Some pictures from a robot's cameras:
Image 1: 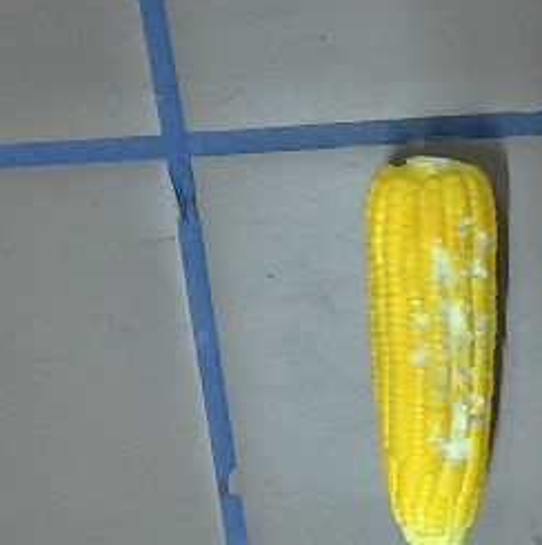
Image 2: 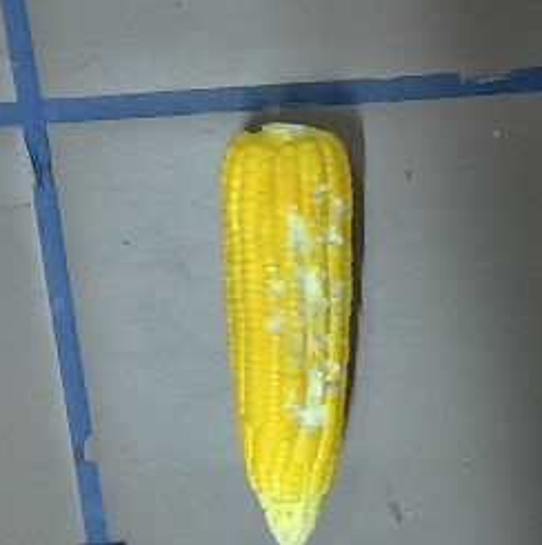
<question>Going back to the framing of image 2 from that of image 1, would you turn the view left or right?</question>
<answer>right</answer>
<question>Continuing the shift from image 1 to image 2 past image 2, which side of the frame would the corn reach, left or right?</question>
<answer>left</answer>
